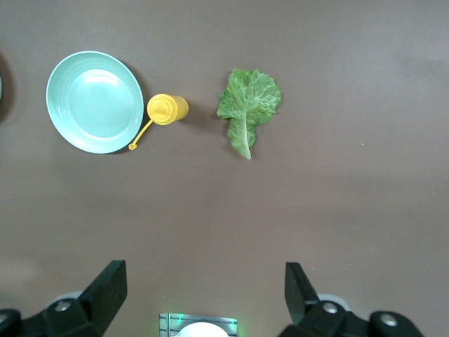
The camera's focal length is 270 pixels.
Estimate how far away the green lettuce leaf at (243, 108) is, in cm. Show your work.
Real size ≈ 14.0 cm
Edges: (228, 137), (263, 74)
Size in the image = sqrt((263 - 228)^2 + (137 - 74)^2) = 72 px
Depth = focal length * real size / size in the image = 270 * 14.0 / 72 = 52.5 cm
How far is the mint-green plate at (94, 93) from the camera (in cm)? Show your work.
Real size ≈ 19.9 cm
Edges: (95, 51), (95, 152)
Size in the image = 152 - 51 = 101 px
Depth = focal length * real size / size in the image = 270 * 19.9 / 101 = 53.2 cm
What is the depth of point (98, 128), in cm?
57.1
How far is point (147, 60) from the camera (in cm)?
53.9
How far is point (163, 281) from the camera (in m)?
0.663
